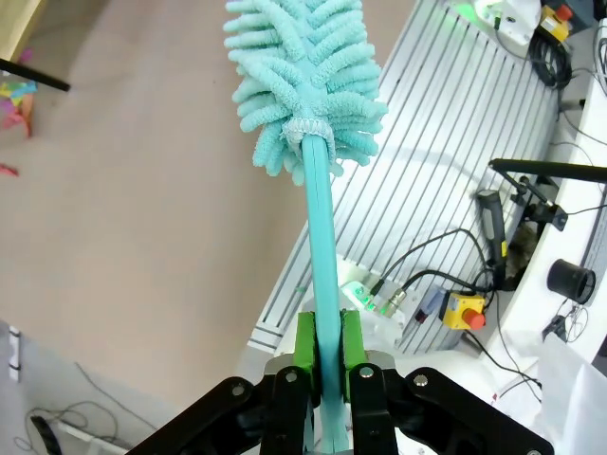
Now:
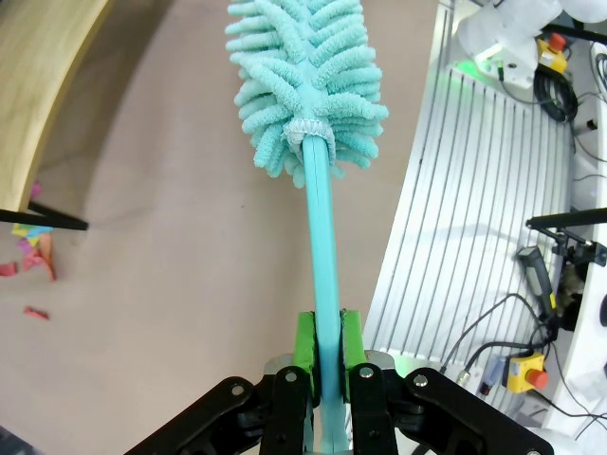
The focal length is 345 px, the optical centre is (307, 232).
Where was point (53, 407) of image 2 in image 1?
[9, 264]
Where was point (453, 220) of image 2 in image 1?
[419, 143]
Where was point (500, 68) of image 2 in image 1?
[497, 18]
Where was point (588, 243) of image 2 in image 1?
[549, 203]
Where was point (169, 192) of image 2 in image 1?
[148, 62]
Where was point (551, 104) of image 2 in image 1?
[543, 67]
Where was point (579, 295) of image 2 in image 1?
[531, 251]
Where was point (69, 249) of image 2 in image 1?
[48, 110]
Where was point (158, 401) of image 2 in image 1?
[105, 260]
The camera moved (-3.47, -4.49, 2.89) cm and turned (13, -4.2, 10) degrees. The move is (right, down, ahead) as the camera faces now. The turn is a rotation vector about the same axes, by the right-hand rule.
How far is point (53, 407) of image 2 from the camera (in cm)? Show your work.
In image 1: (9, 264)
Lens distortion: too large to triangulate
Estimated depth ≈ 37.3 cm
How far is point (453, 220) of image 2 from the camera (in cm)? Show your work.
In image 1: (419, 143)
Lens distortion: too large to triangulate
Estimated depth ≈ 62.4 cm
